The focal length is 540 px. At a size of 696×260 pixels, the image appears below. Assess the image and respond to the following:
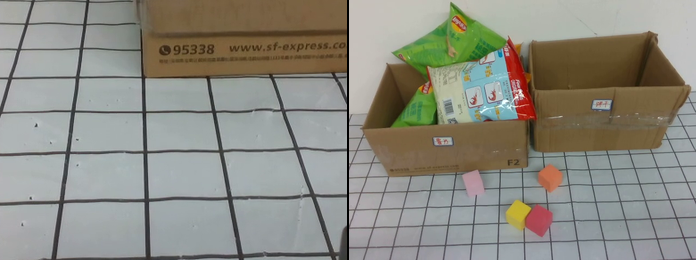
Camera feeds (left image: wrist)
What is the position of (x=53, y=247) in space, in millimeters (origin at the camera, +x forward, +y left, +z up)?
(281, 63, -61)

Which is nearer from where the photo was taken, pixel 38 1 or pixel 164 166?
pixel 164 166

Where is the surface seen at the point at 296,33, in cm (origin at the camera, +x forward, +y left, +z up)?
(37.7, -8.6, 6.8)

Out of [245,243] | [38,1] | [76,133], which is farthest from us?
[38,1]

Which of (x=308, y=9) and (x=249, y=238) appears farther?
(x=308, y=9)

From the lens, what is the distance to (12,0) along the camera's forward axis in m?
0.480

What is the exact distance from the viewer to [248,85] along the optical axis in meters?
0.395

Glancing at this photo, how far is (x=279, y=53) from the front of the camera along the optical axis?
38.9 centimetres

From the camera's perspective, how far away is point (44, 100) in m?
0.373

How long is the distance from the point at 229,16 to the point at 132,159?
11.8 cm

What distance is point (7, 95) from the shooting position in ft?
1.234

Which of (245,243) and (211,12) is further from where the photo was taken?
(211,12)

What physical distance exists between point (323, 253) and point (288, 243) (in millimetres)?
18

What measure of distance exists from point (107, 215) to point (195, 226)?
49 millimetres

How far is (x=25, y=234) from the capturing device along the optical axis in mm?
287

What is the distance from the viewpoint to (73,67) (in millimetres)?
404

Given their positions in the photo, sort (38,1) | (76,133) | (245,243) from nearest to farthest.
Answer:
(245,243)
(76,133)
(38,1)

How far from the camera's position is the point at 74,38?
0.437 meters

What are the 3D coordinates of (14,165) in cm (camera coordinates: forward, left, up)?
(32.5, 9.6, -2.1)

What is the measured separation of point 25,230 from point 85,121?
0.309 feet

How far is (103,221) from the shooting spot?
0.295m

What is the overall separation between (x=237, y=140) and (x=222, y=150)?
0.015m

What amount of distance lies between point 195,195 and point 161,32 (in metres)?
0.120
